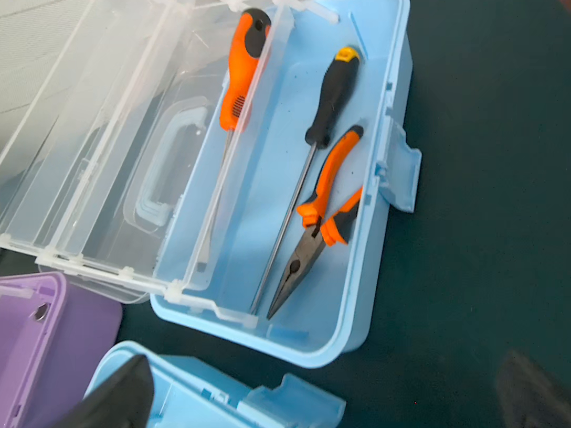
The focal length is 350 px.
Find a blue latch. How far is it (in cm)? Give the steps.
Location: (397, 168)
Edge pixels: (392, 205), (403, 129)
Apparent span = √((403 - 392)² + (205 - 129)²) = 77 px
Actual span ≈ 5.6 cm
Depth = focal length · actual span / apparent span = 350 · 5.6 / 77 = 25.5 cm
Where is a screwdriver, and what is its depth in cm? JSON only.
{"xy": [340, 74], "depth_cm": 32.2}
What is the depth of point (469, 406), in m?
0.22
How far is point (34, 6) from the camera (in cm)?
38.0
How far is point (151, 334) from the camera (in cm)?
33.1
